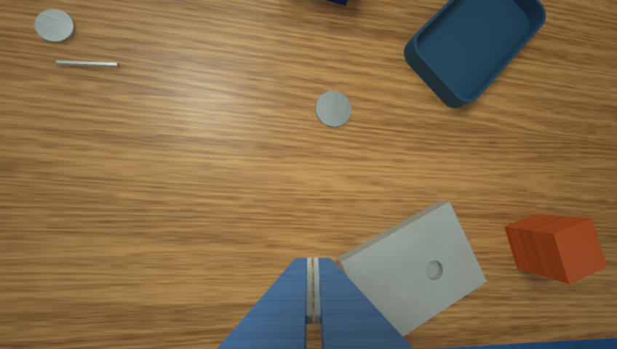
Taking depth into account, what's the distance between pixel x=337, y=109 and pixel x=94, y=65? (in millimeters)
152 mm

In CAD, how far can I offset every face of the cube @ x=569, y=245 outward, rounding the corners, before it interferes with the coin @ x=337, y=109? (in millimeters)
146 mm

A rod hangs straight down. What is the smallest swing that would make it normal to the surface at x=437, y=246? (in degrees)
0°

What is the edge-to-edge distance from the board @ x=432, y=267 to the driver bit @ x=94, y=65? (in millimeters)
183 mm

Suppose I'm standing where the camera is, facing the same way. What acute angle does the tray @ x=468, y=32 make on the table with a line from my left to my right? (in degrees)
46°

